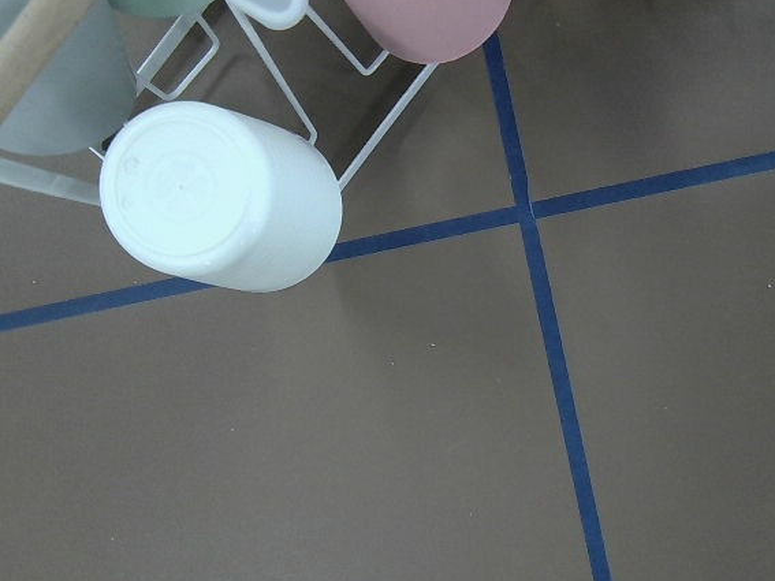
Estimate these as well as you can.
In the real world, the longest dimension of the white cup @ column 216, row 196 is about 97 mm.
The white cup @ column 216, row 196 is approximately 55 mm in width.
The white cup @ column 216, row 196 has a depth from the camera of 202 mm.
